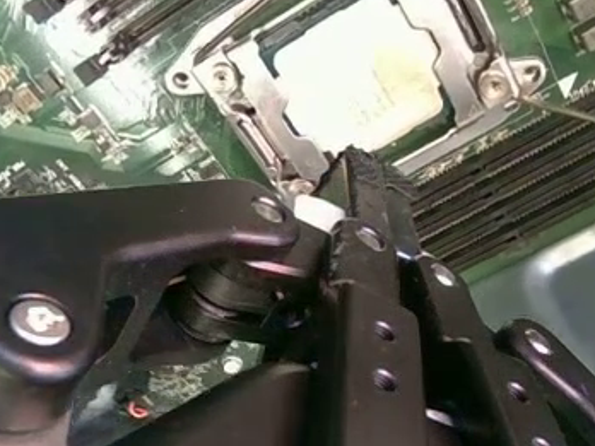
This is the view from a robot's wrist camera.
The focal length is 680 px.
Which is nearest the camera out of the cpu cover at pixel (x=455, y=14) and the surface at (x=503, y=199)?

The cpu cover at pixel (x=455, y=14).

Estimate depth: the surface at (x=55, y=347).

6.8cm.

Using depth, how far is the surface at (x=368, y=139) from the cpu cover at pixel (x=455, y=14)?

4.5cm.

depth of the surface at (x=512, y=305)

23.2cm.

Find the depth of the surface at (x=571, y=36).

20.5cm.

Checking: how far is the surface at (x=479, y=117) from my camera right now?

21.3cm.

Determine the distance from the surface at (x=571, y=36) to the surface at (x=503, y=199).

5.7cm.

